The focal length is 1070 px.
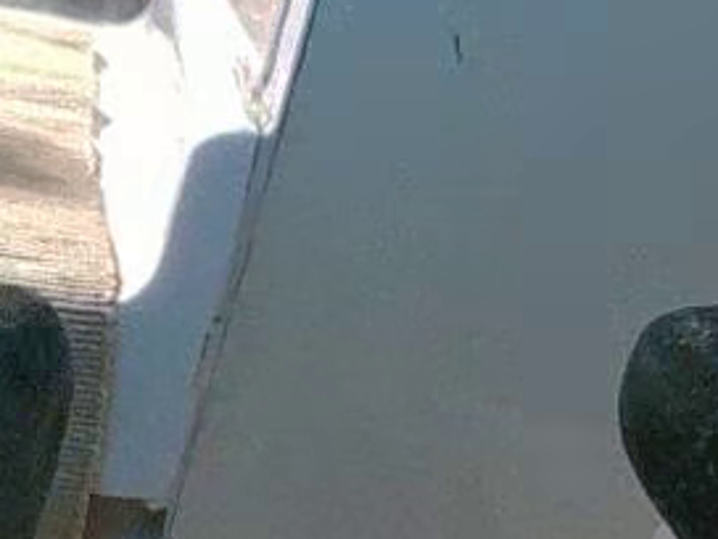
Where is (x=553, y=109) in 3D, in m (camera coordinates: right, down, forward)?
(0.030, -0.025, 0.170)

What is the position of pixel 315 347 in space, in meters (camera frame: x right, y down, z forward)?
(-0.008, 0.013, 0.179)

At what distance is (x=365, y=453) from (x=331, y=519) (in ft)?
0.05

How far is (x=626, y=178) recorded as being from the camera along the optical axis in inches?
6.94

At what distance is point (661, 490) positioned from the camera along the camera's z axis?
0.10m

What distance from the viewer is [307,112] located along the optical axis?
6.44 inches

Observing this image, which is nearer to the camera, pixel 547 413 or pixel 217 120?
pixel 217 120

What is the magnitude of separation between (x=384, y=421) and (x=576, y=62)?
0.223 feet

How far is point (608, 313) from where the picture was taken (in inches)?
7.29

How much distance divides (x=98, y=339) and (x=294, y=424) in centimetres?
3.7

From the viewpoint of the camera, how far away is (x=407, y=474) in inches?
7.56

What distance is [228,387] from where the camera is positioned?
0.18m

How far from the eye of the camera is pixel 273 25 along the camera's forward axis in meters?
0.17

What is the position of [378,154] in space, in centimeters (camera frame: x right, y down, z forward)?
(0.3, -1.8, 16.8)

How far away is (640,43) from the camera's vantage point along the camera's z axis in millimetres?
168

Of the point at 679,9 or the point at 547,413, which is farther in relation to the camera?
the point at 547,413

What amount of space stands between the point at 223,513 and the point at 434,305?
0.05m

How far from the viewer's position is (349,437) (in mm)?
187

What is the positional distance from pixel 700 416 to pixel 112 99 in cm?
22.2
